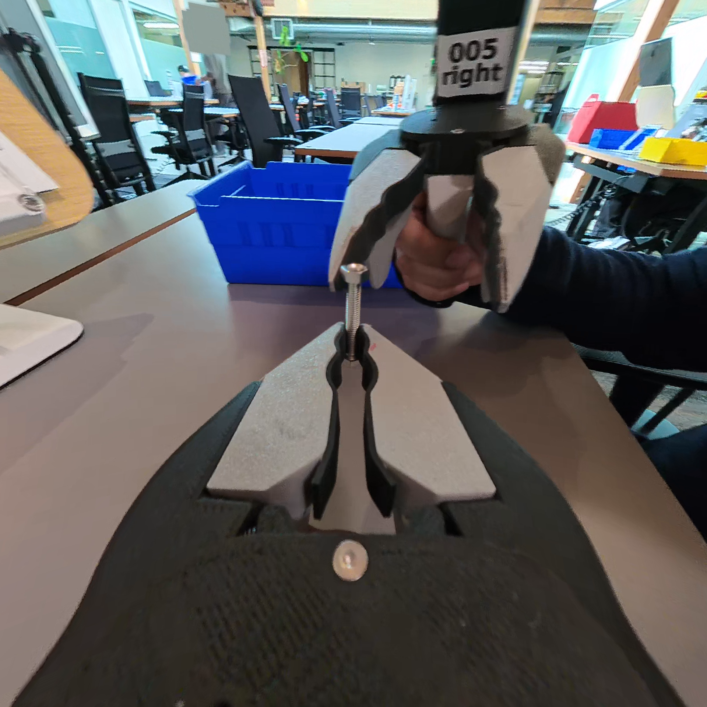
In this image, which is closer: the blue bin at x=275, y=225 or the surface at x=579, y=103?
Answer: the blue bin at x=275, y=225
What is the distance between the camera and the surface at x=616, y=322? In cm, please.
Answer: 29.1 cm
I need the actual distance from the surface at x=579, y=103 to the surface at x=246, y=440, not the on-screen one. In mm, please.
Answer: 7197 mm
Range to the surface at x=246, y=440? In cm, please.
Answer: 7.5 cm
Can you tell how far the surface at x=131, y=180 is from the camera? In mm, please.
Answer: 2492 mm
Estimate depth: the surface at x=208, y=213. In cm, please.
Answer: 30.4 cm
